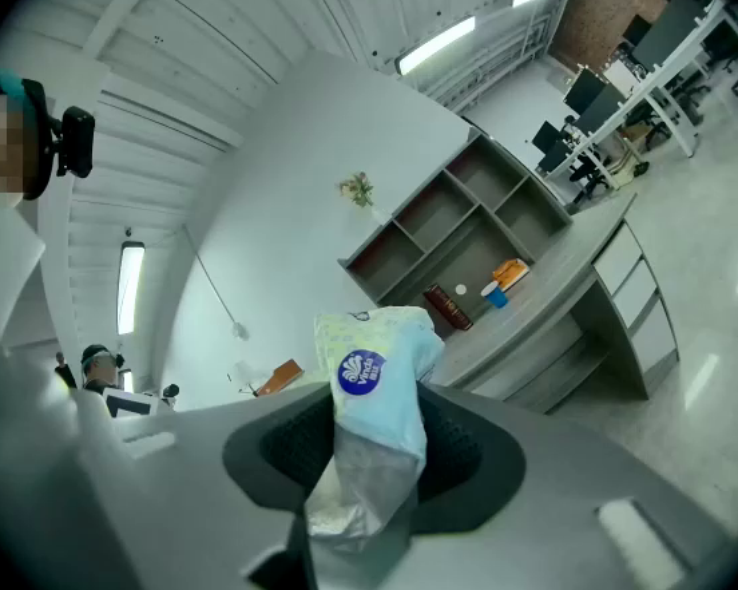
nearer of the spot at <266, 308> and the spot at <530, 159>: the spot at <266, 308>
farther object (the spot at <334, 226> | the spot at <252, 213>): the spot at <252, 213>
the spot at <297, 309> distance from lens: 1.21 metres
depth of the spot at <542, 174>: 2.40 metres
